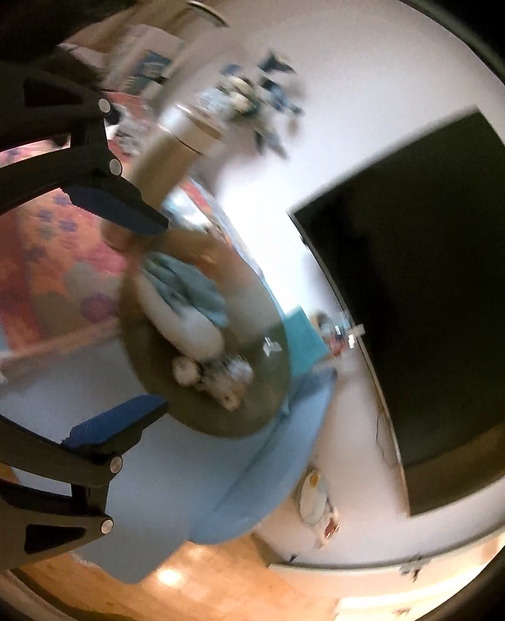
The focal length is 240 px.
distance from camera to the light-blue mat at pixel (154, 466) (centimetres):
20.9
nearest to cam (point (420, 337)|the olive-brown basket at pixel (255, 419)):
olive-brown basket at pixel (255, 419)
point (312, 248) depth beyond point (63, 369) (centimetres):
21.8
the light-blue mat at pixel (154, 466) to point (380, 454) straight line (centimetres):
63.7
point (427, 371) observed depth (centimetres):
32.4
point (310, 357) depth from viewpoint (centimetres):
35.7
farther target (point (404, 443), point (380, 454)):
point (380, 454)
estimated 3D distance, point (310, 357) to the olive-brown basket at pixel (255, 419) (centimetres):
14.8
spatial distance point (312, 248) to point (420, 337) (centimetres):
26.0
